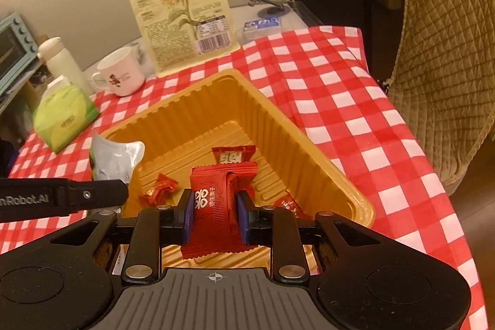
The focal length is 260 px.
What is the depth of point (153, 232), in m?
0.076
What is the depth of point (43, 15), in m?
1.069
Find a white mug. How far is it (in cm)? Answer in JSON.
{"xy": [120, 75], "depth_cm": 50.2}
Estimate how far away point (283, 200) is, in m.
0.246
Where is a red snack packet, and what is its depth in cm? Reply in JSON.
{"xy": [218, 203], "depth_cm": 13.1}
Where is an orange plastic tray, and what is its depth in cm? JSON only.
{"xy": [270, 129], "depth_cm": 27.9}
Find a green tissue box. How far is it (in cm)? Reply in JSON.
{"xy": [64, 119], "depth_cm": 46.5}
